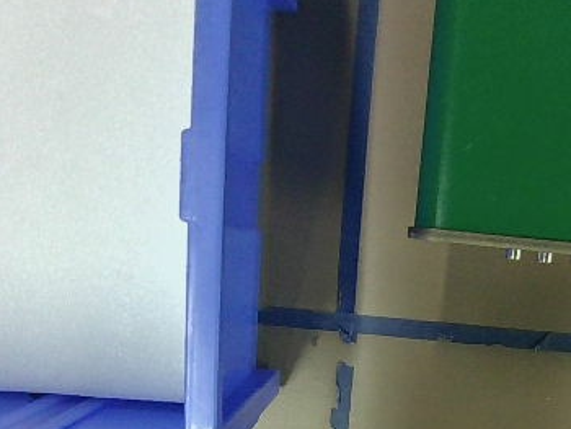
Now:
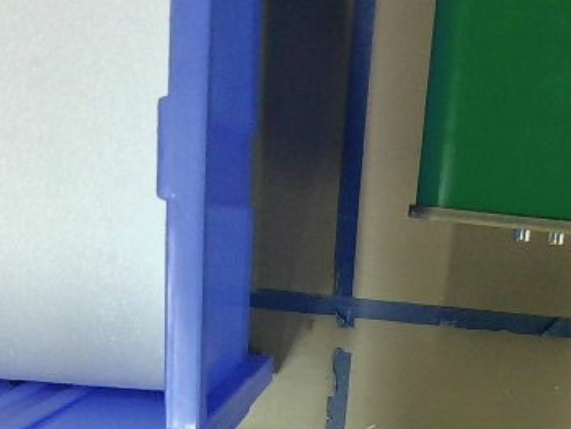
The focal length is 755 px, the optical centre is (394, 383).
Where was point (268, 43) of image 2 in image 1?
[276, 77]
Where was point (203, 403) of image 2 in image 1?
[219, 409]
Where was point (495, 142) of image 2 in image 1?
[487, 169]
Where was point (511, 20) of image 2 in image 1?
[501, 58]
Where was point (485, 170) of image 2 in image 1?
[478, 194]
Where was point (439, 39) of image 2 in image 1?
[435, 75]
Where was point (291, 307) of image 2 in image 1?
[296, 323]
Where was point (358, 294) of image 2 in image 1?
[359, 311]
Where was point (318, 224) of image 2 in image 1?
[323, 245]
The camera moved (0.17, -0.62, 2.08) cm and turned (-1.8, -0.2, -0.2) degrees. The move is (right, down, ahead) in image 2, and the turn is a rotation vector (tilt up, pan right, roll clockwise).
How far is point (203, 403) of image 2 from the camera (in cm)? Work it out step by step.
Same point in image 1: (219, 409)
Lens distortion: small
With the camera's turn undone = (219, 409) rotated by (1.8, 0.2, 0.2) degrees = (222, 385)
Shift in x = 222 - 203 = 19 px
Pixels from centre = 222 - 394 = -172 px
Depth = (focal length · move right - pixels from centre · move ahead) / shift = (755 · 0.17 - (-172) · 2.08) / 19 = (128.35 - (-357.76)) / 19 = 486.11 / 19 = 25.6 cm
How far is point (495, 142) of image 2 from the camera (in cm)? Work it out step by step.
Same point in image 1: (487, 169)
Lens distortion: small
With the camera's turn undone = (487, 169) rotated by (1.8, 0.2, 0.2) degrees = (491, 143)
Shift in x = 491 - 495 = -4 px, too small to triangulate
Estimated depth ≈ 28.6 cm
